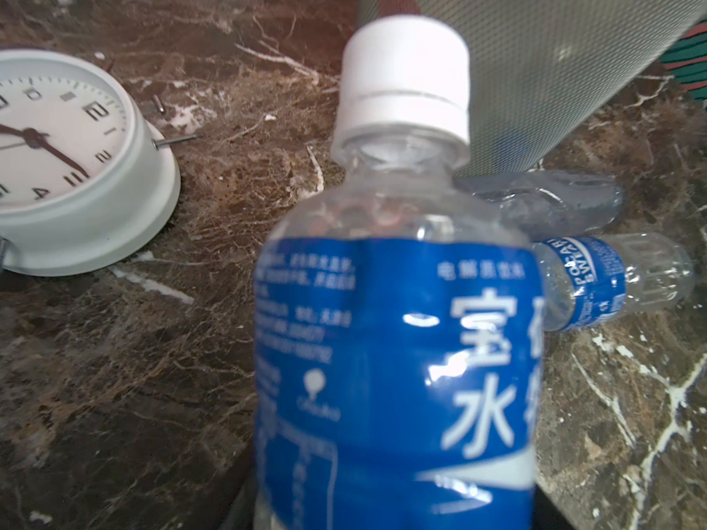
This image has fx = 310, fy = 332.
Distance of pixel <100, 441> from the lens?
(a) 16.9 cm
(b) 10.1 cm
a
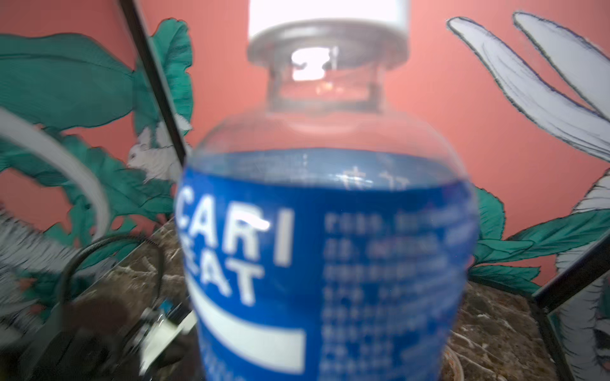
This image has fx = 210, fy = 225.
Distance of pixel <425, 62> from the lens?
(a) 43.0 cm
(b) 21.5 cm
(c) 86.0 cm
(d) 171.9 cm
a
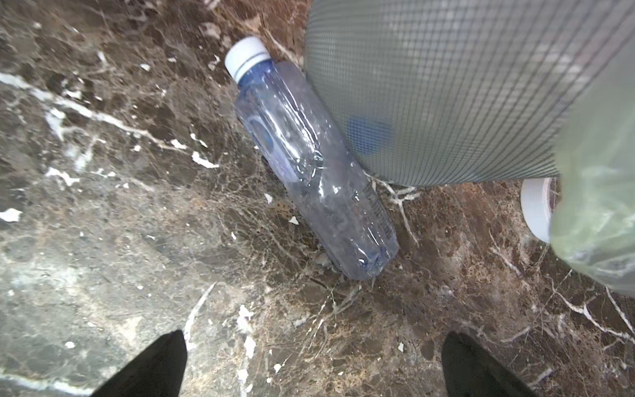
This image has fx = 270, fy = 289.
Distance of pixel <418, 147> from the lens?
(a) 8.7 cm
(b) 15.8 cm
b
